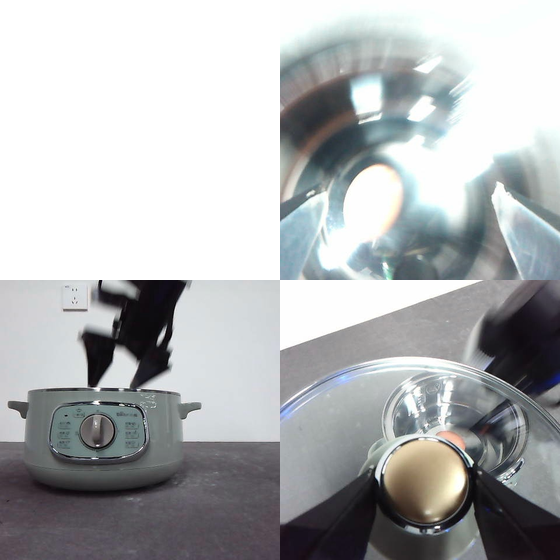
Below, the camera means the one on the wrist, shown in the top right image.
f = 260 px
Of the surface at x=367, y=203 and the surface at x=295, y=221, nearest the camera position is the surface at x=295, y=221.
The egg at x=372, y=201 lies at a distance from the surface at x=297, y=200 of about 172 millimeters.
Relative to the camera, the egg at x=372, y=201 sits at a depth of 260 millimeters.
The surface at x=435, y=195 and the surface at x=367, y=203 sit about 68 millimeters from each other.
